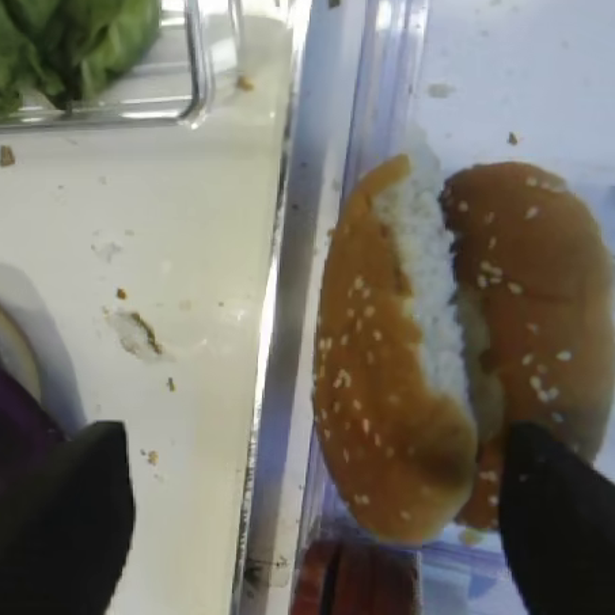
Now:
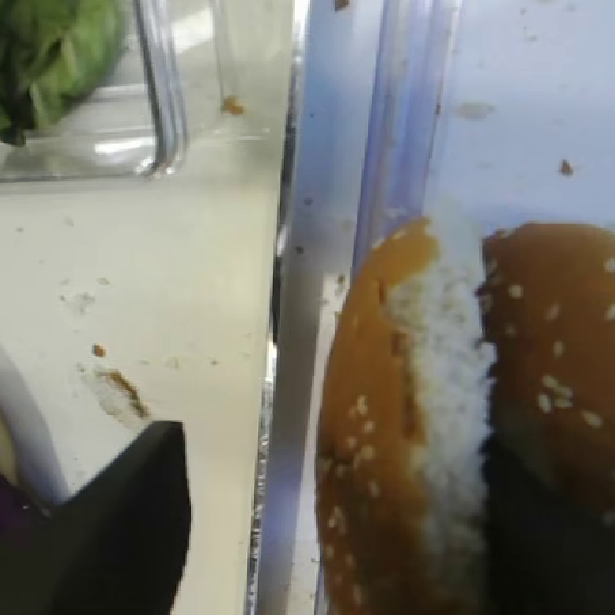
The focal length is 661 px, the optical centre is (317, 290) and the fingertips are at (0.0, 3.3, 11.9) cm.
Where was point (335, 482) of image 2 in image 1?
[340, 350]
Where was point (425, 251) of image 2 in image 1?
[400, 169]
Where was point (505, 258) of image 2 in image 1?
[456, 186]
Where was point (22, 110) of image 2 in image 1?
[73, 81]
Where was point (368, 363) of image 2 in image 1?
[361, 252]
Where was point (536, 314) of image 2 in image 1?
[478, 220]
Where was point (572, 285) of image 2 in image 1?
[502, 198]
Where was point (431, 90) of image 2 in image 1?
[404, 73]
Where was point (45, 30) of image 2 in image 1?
[96, 17]
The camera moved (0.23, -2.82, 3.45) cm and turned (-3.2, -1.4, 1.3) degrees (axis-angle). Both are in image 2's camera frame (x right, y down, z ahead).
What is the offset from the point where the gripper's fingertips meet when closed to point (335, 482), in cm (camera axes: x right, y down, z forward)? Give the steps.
In image 1: (340, 350)
Lens distortion: small
With the camera's turn undone = (340, 350) rotated by (3.2, 1.4, -1.3) degrees = (357, 312)
Disparity in y = 312 - 482 = -170 px
Pixels from centre = 312 - 290 = 22 px
Depth = (focal length * move down - pixels from centre * move ahead) / disparity = (661 * (-2.82) - 22 * 3.45) / (-170) = (-1864.02 - 75.9) / (-170) = -1939.92 / (-170) = 11.4 cm
Right of the camera = (x - centre x) * depth / focal length = (335 - 317) * 11.4 / 661 = 0.3 cm
Down from the camera = (y - centre y) * depth / focal length = (482 - 290) * 11.4 / 661 = 3.3 cm
Offset = (right, down, depth) - fingertips = (0.3, 3.3, 11.4) - (0.0, 3.3, 11.9) = (0.3, 0.0, -0.5) cm
Between the fingers? yes
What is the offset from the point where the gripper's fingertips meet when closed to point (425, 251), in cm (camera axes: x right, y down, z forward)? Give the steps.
In image 1: (400, 169)
Lens distortion: small
With the camera's turn undone = (400, 169) rotated by (3.2, 1.4, -1.3) degrees = (414, 128)
Disparity in y = 128 - 251 = -123 px
Pixels from centre = 128 - 290 = -162 px
Depth = (focal length * move down - pixels from centre * move ahead) / disparity = (661 * (-2.82) - (-162) * 3.45) / (-123) = (-1864.02 - (-558.9)) / (-123) = -1305.12 / (-123) = 10.6 cm
Right of the camera = (x - centre x) * depth / focal length = (425 - 317) * 10.6 / 661 = 1.7 cm
Down from the camera = (y - centre y) * depth / focal length = (251 - 290) * 10.6 / 661 = -0.6 cm
Offset = (right, down, depth) - fingertips = (1.7, -0.6, 10.6) - (0.0, 3.3, 11.9) = (1.7, -3.9, -1.3) cm
Between the fingers? no
